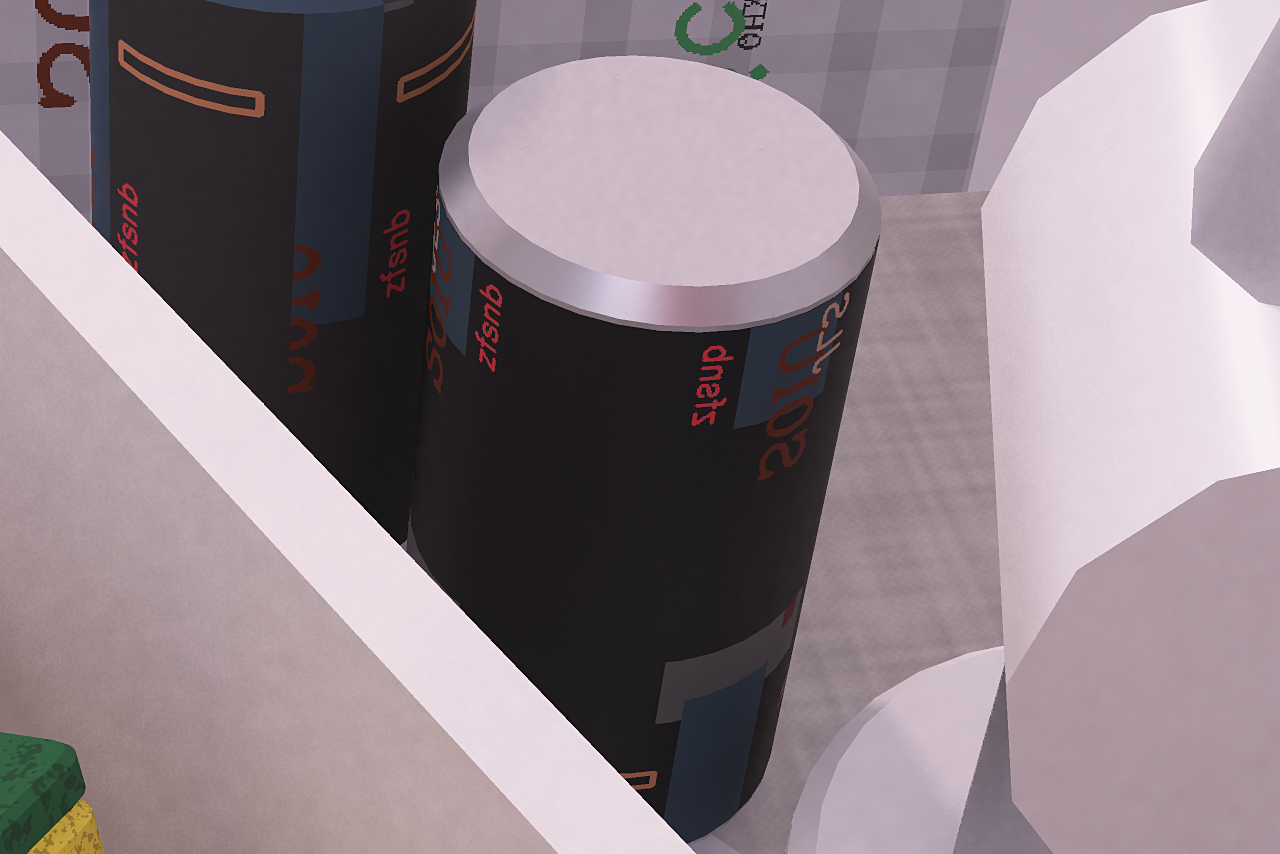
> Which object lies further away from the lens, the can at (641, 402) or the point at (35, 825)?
the can at (641, 402)
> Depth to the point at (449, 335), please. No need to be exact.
16 in
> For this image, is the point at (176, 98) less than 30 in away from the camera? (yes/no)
yes
